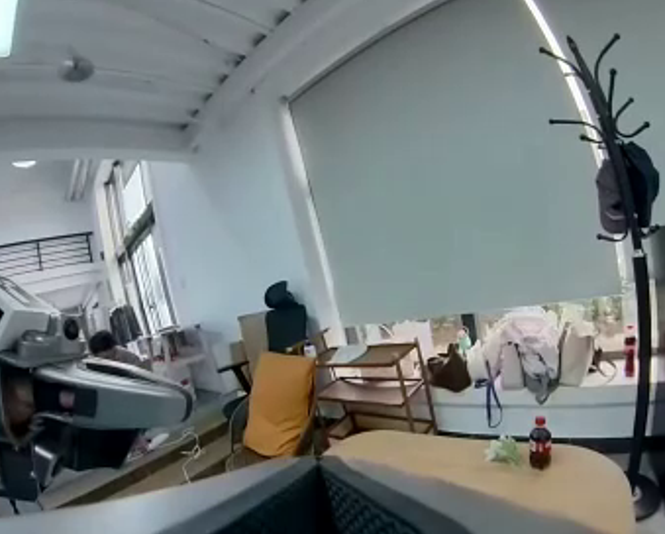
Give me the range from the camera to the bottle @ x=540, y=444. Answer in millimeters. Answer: 628 mm
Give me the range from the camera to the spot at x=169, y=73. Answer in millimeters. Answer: 1953 mm
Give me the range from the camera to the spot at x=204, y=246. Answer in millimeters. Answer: 2863 mm
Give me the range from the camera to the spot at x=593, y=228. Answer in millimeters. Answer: 1182 mm
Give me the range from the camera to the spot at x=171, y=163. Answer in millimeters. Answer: 3134 mm
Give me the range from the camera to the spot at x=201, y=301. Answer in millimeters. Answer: 3047 mm
